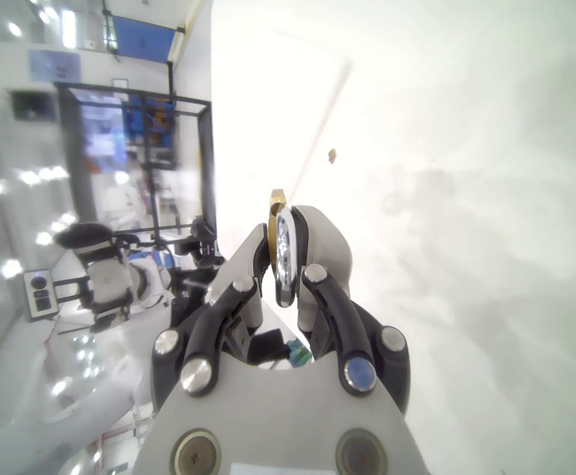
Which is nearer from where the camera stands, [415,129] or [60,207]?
[415,129]

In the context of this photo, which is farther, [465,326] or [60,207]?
[60,207]

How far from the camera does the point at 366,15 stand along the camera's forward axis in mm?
159

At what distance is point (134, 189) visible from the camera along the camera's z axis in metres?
3.64

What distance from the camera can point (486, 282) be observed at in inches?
4.66

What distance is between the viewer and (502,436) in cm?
11.1

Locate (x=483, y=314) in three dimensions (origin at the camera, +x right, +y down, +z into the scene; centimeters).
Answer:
(11.6, 5.1, 12.1)

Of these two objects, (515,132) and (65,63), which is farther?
(65,63)

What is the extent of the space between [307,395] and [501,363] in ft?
0.45

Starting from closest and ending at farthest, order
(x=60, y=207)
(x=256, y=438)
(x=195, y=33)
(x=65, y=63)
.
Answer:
1. (x=256, y=438)
2. (x=195, y=33)
3. (x=65, y=63)
4. (x=60, y=207)

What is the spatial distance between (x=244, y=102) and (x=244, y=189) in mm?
145

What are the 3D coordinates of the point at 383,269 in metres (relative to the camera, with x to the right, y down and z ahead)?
(0.080, 0.035, 0.177)

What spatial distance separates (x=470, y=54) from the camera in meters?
0.11

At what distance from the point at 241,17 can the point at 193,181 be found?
149.21 inches

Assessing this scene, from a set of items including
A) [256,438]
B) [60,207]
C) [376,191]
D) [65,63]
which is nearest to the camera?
[256,438]

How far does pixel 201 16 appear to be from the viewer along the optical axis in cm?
258.3

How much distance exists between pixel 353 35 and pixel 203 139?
1430 millimetres

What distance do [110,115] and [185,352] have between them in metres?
4.62

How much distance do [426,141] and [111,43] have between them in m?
5.43

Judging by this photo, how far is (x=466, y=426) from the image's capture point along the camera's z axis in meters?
0.13

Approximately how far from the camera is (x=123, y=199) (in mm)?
3607

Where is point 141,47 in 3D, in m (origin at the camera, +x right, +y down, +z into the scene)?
(-2.566, -3.187, 3.571)

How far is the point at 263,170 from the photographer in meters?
0.33
